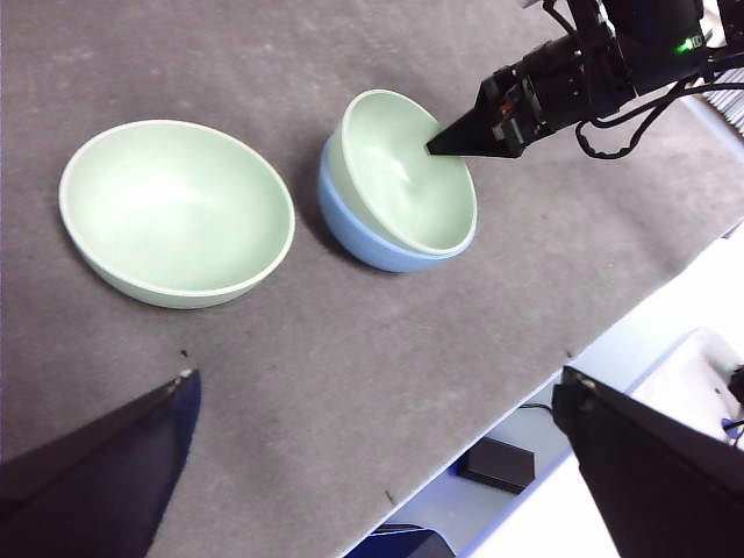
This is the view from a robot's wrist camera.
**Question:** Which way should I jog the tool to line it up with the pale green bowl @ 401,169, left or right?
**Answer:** right

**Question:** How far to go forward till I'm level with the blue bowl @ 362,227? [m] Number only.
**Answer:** 0.242

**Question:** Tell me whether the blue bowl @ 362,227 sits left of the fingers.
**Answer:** Yes.

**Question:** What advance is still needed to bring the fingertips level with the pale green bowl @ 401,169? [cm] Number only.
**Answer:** 35.7

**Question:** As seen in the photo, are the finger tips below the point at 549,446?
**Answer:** No.

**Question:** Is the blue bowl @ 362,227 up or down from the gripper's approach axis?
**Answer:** down

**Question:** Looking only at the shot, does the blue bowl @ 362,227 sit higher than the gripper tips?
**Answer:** Yes.

